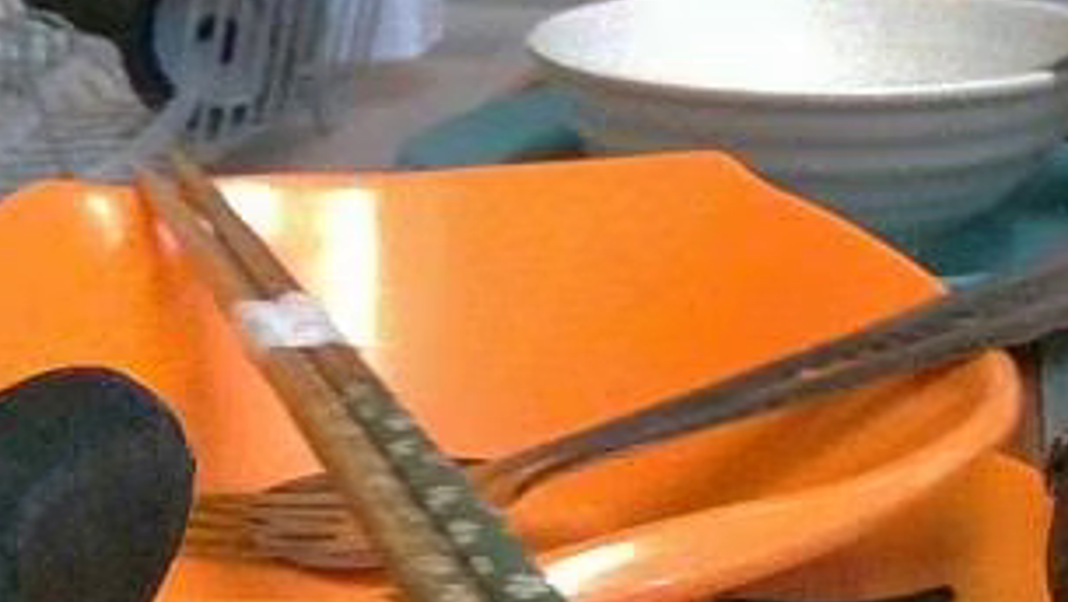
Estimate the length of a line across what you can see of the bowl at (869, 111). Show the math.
Actual size: about 12.7 cm
Opposite edges: (561, 89), (1064, 125)
Size in pixels = sqrt((1064 - 561)^2 + (125 - 89)^2) = 504 px
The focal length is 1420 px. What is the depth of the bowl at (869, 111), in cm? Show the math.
Distance = focal length * actual size / size in pixels = 1420 * 12.7 / 504 = 35.8 cm
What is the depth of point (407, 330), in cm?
30.1
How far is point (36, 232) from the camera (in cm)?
28.5
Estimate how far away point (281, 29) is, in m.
0.58
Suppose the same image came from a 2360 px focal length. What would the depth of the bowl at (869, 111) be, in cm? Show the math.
Distance = focal length * actual size / size in pixels = 2360 * 12.7 / 504 = 59.5 cm
